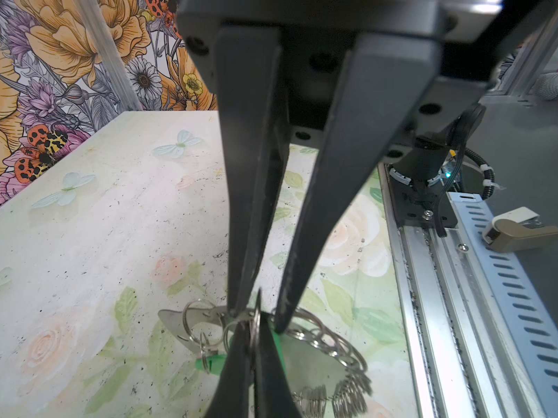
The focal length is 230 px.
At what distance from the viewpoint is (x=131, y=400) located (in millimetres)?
219

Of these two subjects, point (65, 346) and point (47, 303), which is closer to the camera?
point (65, 346)

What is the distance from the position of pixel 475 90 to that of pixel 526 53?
67.5 cm

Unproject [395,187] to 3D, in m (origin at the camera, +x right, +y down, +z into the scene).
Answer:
(0.177, -0.032, 0.383)

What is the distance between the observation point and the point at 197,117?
2.055ft

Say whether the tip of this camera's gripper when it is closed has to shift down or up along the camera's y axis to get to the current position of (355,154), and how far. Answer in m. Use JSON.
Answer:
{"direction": "up", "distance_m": 0.062}

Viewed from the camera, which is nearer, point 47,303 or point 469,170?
point 47,303

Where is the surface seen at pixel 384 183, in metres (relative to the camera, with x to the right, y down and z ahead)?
(0.169, -0.041, 0.403)

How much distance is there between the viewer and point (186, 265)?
0.32 metres

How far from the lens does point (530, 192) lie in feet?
1.24

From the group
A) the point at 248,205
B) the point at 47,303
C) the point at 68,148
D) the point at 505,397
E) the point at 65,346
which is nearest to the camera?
the point at 248,205

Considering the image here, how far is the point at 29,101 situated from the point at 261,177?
73.9 cm

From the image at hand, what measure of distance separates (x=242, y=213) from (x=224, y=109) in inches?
1.24

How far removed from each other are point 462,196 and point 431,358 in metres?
0.24

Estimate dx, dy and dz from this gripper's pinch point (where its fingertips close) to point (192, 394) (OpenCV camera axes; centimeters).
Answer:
(-7.3, 11.9, 12.6)

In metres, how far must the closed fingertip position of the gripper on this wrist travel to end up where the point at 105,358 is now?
0.26

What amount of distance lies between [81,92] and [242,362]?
0.84 m

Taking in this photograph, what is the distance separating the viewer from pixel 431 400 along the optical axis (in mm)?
224

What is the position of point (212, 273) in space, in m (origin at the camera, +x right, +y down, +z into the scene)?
(-0.089, 0.080, 0.307)

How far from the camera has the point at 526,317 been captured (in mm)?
267

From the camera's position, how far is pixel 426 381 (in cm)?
23.3

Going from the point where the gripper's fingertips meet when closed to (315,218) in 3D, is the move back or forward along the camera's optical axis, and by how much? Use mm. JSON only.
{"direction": "back", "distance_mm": 22}

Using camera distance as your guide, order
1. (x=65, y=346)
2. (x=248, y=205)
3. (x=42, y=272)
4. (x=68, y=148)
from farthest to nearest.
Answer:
1. (x=68, y=148)
2. (x=42, y=272)
3. (x=65, y=346)
4. (x=248, y=205)

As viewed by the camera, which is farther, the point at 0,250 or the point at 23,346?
the point at 0,250

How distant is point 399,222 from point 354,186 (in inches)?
12.32

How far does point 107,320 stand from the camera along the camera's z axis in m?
0.27

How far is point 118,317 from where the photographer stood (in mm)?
271
